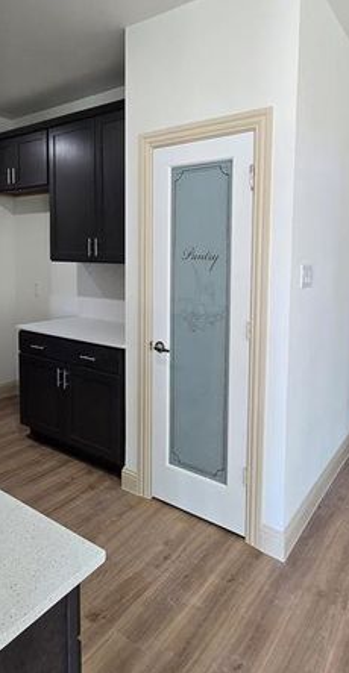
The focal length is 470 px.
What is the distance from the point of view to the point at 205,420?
8.24ft

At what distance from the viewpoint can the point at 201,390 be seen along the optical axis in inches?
99.0

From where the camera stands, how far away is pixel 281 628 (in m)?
1.85

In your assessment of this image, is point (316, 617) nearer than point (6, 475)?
Yes

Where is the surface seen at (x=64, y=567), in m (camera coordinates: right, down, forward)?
(-0.19, 0.40, 0.81)

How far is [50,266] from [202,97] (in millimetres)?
2424

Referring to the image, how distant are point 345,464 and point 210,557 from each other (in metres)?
1.44

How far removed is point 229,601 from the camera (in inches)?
78.1

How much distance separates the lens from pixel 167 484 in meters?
2.70

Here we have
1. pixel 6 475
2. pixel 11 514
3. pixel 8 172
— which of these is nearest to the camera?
pixel 11 514

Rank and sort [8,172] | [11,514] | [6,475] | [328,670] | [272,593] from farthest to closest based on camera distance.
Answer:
[8,172]
[6,475]
[272,593]
[328,670]
[11,514]

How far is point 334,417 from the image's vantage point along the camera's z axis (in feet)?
9.96

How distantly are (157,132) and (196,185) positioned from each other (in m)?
0.38

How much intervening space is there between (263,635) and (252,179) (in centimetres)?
189

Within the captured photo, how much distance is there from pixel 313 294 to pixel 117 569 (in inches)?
65.0

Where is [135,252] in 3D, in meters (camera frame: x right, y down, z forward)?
(-0.22, -0.48, 2.67)

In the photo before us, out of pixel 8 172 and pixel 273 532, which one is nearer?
pixel 273 532

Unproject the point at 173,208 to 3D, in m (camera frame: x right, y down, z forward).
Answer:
(0.00, -0.68, 2.46)

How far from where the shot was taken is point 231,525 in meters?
2.44

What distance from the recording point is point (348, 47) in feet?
8.83

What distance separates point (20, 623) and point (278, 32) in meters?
2.28

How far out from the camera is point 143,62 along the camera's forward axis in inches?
97.7

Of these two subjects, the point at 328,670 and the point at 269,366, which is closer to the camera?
the point at 328,670
